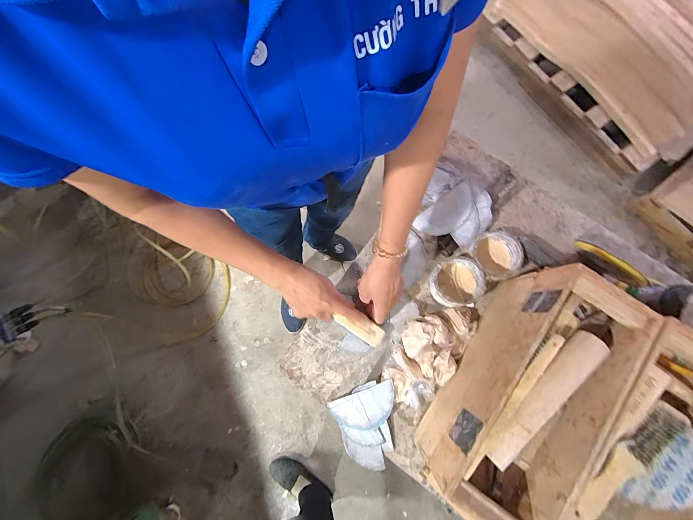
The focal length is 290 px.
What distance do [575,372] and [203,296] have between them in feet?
3.849

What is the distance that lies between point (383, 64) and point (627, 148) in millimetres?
1473

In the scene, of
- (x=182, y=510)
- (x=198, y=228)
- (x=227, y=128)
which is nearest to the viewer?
(x=227, y=128)

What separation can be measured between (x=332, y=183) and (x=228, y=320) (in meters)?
0.930

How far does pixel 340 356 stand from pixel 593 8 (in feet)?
5.562

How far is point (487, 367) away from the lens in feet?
1.313

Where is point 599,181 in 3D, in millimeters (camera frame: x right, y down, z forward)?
(1105, -344, 1276)

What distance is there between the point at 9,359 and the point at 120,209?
1.287m

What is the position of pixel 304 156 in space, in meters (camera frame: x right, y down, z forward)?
(-0.032, -0.078, 0.222)

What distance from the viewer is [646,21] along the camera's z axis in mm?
1082

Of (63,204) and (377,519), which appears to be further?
(63,204)

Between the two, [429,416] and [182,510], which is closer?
[429,416]

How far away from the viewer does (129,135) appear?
0.605 ft

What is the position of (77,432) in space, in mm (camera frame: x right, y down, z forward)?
(-981, 631, 1069)

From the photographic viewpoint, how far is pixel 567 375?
360mm

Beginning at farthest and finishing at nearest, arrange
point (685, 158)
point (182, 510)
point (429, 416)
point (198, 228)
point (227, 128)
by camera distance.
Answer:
point (685, 158), point (182, 510), point (429, 416), point (198, 228), point (227, 128)

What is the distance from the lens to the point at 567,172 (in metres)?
1.275

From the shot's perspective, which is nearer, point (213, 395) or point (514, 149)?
point (213, 395)

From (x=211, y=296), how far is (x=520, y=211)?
1087mm

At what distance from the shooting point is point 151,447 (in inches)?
41.76

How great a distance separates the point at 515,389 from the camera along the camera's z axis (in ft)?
1.146

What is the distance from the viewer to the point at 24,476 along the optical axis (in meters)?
0.936

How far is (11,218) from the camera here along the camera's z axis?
0.977 meters
